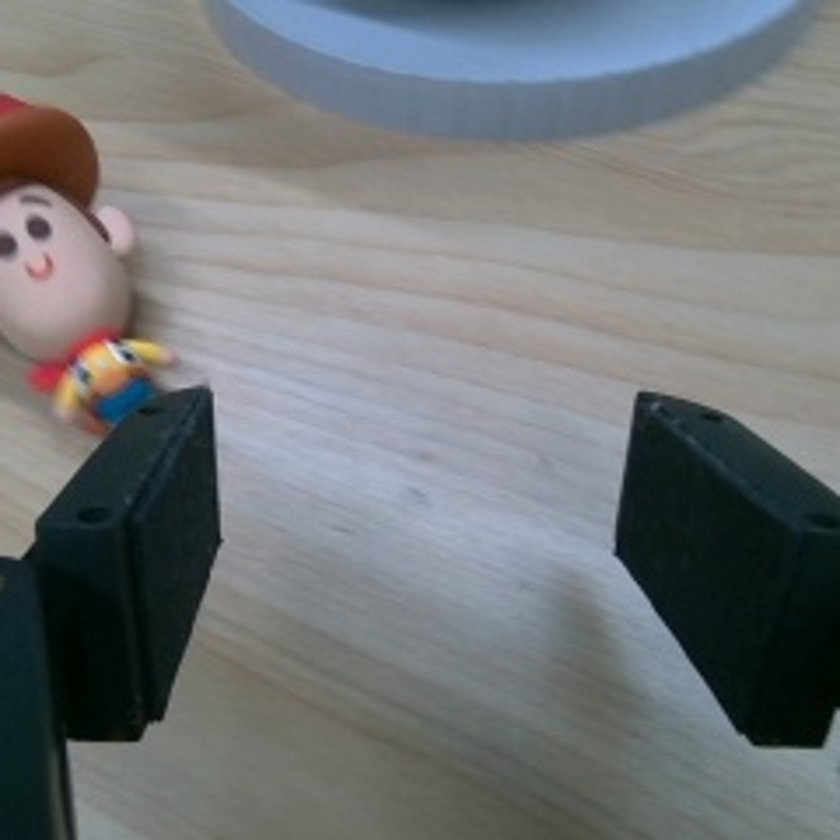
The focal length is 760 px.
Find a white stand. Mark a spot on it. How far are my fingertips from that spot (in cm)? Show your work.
Where the fingertips would meet: pixel (419, 464), depth ≈ 11.2 cm
White stand: pixel (449, 68), depth ≈ 16.3 cm
Ahead = object depth - fingertip depth = 16.3 - 11.2 = 5.1 cm
Right of the fingertips ≈ 1.1 cm
Down from the fingertips ≈ -8.2 cm
Straight-line distance = √(ahead² + right² + down²) = √(5.1² + 1.1² + (-8.2)²) = 9.7 cm
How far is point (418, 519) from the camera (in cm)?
12.7
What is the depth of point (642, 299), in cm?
14.6
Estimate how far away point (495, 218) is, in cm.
15.9
